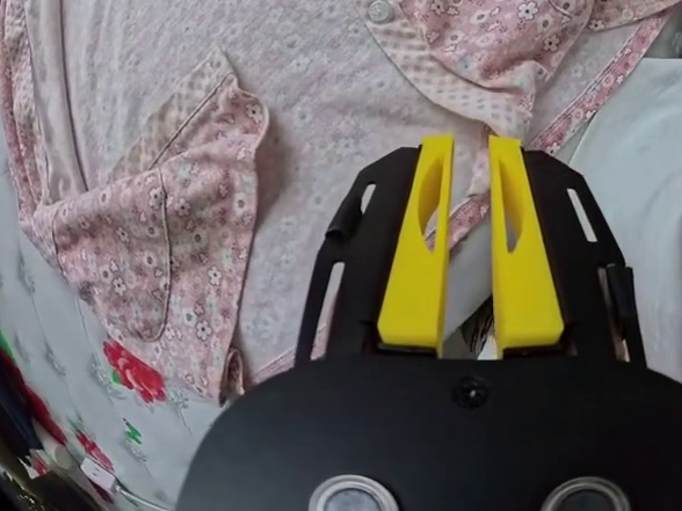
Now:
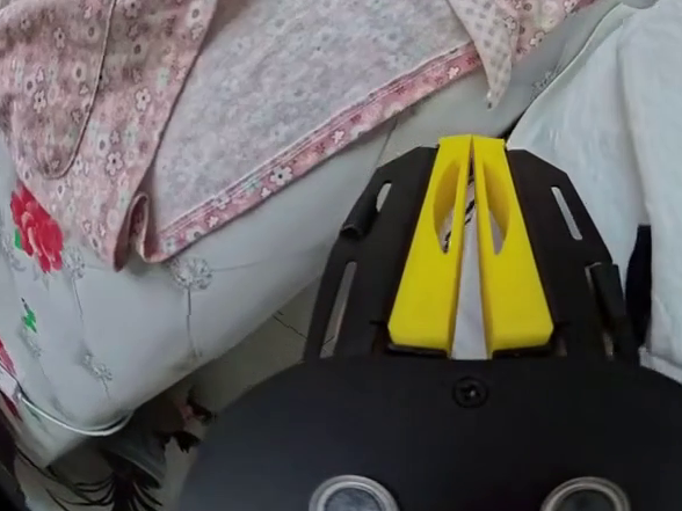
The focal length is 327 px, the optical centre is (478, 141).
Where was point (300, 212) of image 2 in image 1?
hidden
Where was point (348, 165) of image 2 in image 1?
hidden
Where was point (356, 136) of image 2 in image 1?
hidden
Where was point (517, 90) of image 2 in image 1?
hidden
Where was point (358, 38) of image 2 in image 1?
hidden
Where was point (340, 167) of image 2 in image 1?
hidden
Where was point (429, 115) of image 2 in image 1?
[471, 251]
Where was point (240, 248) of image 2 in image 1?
hidden
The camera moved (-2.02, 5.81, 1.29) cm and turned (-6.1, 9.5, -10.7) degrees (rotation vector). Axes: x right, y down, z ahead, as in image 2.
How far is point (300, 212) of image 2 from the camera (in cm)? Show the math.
Same point in image 1: hidden, so can't triangulate
Estimated depth ≈ 16.8 cm
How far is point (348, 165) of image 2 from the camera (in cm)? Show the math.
Same point in image 1: hidden, so can't triangulate
Estimated depth ≈ 17.5 cm
